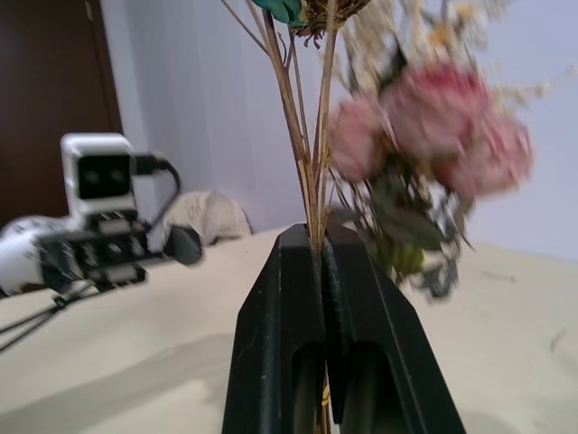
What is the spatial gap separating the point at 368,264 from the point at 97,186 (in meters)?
0.24

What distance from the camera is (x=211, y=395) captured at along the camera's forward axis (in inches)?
13.58

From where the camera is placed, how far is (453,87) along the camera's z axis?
15.2 cm

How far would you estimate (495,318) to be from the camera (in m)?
0.44

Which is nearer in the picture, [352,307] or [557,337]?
[352,307]

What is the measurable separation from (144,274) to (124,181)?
2.88 inches

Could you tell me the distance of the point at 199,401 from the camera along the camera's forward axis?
33.8 centimetres

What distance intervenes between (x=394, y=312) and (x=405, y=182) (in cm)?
12.0

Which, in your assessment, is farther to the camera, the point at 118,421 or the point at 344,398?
the point at 118,421

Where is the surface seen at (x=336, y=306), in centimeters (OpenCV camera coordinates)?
(1.0, 1.7, 6.6)

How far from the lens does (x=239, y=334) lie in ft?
0.20

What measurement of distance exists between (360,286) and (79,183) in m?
0.24

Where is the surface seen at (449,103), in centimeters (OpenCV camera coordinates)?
(7.0, -4.8, 14.9)

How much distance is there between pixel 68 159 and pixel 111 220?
0.169ft

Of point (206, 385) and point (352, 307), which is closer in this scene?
point (352, 307)

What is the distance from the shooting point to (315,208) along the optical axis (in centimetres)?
9.0

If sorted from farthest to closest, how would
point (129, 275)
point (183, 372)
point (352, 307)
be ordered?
point (183, 372) → point (129, 275) → point (352, 307)

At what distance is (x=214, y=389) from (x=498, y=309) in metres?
0.36

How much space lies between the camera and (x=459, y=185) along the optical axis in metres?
0.16

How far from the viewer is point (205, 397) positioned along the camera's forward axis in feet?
1.12

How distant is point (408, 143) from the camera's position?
6.27 inches

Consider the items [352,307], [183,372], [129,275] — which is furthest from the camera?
[183,372]

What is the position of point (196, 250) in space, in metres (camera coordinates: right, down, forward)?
(-0.068, 0.027, 0.277)
